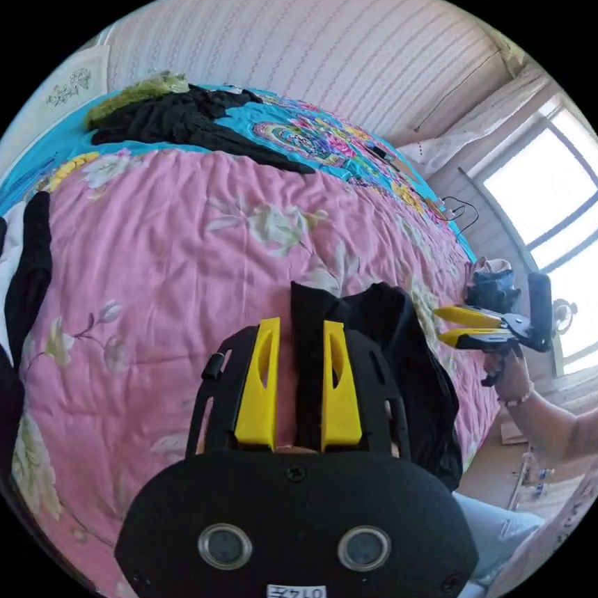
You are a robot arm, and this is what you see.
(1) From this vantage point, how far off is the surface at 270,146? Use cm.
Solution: about 59.9 centimeters
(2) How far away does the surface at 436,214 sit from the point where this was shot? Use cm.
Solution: about 120.2 centimeters
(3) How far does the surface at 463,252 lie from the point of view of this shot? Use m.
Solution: about 1.122 meters
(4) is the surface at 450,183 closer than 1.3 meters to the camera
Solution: no
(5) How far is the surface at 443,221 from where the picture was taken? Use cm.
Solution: about 121.0 centimeters
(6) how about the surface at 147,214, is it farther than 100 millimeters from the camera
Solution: yes
